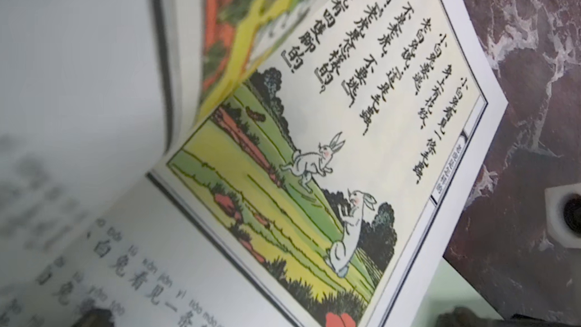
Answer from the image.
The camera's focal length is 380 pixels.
<question>To help someone find the pale green paper sticky note located at (449, 294), should I tell them to look right of the book located at (212, 139) in the image?
a: yes b: no</question>
<answer>a</answer>
<question>From the camera's viewpoint, on which side of the book located at (212, 139) is the pale green paper sticky note located at (449, 294) located: left or right?
a: right b: left</question>
<answer>a</answer>
